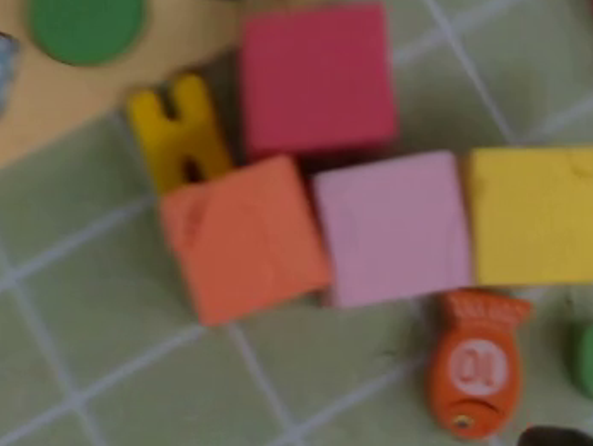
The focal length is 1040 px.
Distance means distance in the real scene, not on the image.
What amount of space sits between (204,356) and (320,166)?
2.58 inches

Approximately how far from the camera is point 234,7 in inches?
12.60

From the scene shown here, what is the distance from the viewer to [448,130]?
322 mm

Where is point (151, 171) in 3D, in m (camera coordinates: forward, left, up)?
(0.302, 0.042, 0.015)

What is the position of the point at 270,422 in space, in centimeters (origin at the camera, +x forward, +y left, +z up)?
(30.4, 0.7, -5.9)

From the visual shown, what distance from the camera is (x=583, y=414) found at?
31.2cm

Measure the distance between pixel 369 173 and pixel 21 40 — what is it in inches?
4.58

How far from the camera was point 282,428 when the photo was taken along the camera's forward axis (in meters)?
0.30

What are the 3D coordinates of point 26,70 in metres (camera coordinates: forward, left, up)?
(0.312, 0.082, 0.047)

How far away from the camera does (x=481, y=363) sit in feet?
0.97

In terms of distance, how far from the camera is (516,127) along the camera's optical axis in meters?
0.32

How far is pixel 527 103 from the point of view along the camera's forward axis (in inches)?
12.82

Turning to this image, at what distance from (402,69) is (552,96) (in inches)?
1.81

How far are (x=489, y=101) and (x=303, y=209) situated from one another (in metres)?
0.08

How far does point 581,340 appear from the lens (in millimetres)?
308

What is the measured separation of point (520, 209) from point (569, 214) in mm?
13

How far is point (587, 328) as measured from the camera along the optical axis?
30.7 cm

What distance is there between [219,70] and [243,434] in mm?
110
